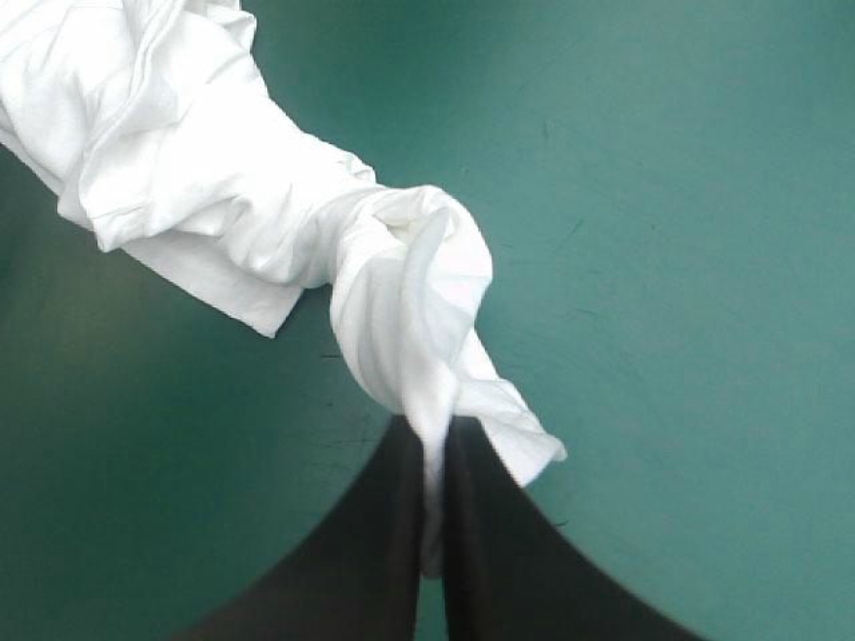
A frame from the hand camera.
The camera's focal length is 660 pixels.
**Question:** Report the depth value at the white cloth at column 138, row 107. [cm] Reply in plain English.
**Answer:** 23.9 cm or so.

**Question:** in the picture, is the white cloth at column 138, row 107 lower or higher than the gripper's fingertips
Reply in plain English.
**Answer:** In the picture, the white cloth at column 138, row 107 appears higher than the gripper's fingertips.

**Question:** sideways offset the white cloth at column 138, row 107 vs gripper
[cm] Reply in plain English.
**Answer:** Close to 10.6 cm to the left.

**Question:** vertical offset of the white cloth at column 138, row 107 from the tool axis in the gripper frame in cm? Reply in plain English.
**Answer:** That's 5.0 cm up, gripper frame.

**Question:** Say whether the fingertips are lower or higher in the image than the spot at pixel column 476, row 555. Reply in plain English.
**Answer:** The fingertips are higher in the image.

